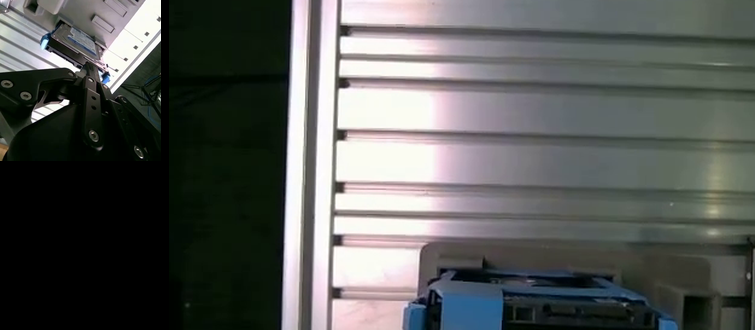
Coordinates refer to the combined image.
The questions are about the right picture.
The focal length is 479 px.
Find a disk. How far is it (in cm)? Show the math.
Location: (539, 320)
Endpoints: (407, 307), (676, 322)
Span in the image = √((676 − 407)² + (322 − 307)²) = 269 px
Actual span ≈ 11.2 cm
Distance from the camera = focal length × actual span / span in the image = 479 × 11.2 / 269 = 19.9 cm
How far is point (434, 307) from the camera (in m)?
0.20
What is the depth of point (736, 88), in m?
0.36
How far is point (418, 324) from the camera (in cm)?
19.6
